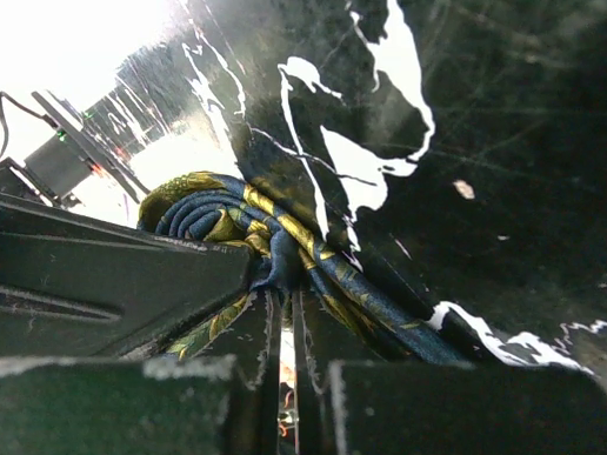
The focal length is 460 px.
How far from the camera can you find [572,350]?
69 millimetres

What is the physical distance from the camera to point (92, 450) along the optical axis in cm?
3.0

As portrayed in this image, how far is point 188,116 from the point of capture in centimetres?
13.1

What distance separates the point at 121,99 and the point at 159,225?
0.06m

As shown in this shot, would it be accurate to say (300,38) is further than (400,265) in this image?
No

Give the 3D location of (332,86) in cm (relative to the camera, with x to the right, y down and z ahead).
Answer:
(0.4, -2.0, 6.4)

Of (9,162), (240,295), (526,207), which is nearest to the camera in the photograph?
(526,207)

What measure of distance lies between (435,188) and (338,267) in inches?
2.19

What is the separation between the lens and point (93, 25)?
0.445 ft

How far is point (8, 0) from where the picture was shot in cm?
21.7

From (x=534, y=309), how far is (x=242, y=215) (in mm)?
90

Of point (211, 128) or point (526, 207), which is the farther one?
point (211, 128)

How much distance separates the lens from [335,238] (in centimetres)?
11.2

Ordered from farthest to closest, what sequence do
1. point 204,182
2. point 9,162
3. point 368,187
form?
point 9,162
point 204,182
point 368,187

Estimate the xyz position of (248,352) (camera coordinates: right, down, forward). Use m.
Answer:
(-0.010, 0.023, 0.084)

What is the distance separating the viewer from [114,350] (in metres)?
0.11

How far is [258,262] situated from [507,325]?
70mm

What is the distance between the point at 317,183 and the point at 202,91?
1.42 inches

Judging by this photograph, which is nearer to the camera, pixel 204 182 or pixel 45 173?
pixel 204 182

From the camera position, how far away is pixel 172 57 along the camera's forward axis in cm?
10.4

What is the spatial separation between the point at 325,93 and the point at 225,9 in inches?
0.83

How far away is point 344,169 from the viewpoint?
81mm

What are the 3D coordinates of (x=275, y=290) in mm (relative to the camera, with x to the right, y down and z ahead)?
(-7, 17, 122)
